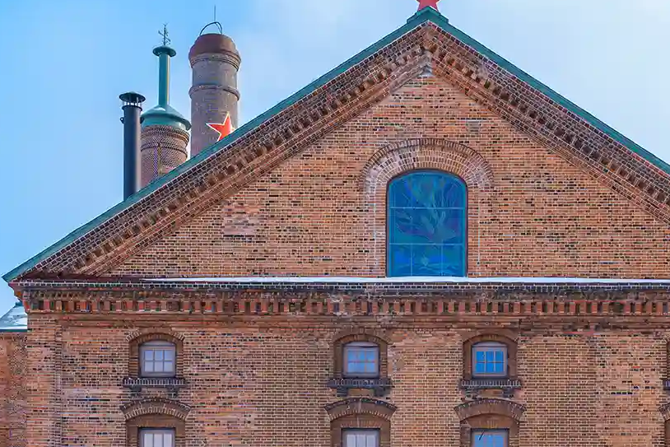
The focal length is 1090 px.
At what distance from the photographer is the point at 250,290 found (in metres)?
20.2

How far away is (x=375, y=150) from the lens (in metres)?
20.8

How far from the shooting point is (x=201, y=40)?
3794cm

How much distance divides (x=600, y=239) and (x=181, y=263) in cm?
790

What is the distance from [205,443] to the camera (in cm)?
2011

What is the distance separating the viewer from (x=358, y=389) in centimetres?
2021

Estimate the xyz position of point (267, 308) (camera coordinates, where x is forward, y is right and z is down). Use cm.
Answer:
(2033, -127, 159)

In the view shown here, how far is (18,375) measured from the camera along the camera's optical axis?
31.8 meters

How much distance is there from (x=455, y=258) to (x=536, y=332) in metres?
2.04

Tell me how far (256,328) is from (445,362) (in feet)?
11.8

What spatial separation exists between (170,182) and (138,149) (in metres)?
11.6

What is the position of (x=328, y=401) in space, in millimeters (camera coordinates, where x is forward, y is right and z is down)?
(20252, -133, 3312)

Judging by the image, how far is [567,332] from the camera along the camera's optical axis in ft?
67.1

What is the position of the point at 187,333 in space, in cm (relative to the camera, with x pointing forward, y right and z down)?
(2035, -278, 207)

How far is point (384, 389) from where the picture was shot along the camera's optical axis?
66.6 feet

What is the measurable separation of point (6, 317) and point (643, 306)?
20.0 m

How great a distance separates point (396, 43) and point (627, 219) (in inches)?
217

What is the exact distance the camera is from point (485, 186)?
20781 mm
